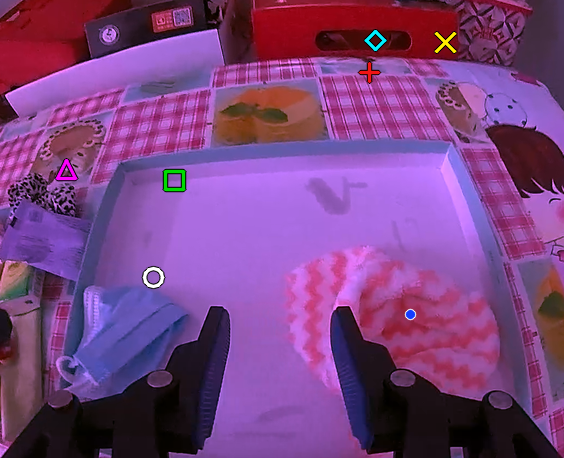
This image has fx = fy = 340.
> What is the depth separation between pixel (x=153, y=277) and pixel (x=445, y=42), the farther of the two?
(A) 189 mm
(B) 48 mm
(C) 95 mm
A
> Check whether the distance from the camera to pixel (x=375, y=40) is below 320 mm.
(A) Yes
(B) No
B
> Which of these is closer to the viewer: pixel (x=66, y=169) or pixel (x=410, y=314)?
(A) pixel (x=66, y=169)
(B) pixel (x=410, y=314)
B
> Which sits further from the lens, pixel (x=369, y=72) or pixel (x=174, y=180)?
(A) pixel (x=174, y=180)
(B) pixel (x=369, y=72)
B
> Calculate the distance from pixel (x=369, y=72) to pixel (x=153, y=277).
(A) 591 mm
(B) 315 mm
B
